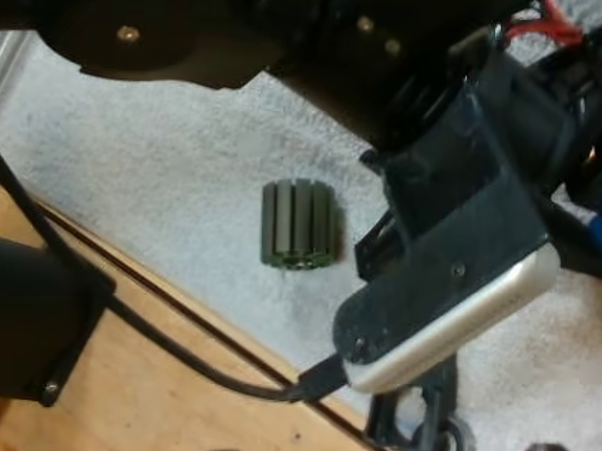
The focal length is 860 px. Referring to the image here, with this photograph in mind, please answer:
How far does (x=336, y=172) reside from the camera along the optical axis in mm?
492

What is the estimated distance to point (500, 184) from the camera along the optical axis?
0.261m

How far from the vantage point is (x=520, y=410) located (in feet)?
1.300

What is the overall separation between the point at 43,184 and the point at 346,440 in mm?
317

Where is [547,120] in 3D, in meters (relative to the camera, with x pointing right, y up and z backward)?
(0.086, 0.037, -0.302)

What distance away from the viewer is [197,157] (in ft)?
1.827

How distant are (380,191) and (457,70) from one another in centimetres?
19.3

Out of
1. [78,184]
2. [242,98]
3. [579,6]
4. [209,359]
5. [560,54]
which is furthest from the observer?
[78,184]

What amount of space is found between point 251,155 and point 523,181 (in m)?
0.290

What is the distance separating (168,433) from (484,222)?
1.009 ft

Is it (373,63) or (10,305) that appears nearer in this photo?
(373,63)

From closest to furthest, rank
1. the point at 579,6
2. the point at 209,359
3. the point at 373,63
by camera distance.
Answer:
the point at 373,63
the point at 579,6
the point at 209,359

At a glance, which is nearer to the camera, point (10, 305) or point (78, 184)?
point (10, 305)

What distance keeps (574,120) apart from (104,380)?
0.355m

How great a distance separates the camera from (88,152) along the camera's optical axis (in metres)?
0.617

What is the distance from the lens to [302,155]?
509 mm

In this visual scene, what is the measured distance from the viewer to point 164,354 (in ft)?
1.730

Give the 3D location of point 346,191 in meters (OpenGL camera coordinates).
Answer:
(0.025, 0.019, -0.484)

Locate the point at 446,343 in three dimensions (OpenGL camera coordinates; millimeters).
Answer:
(46, -38, -273)

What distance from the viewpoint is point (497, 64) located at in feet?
0.942

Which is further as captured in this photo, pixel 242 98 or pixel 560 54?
pixel 242 98

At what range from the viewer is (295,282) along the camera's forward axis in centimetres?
48.8
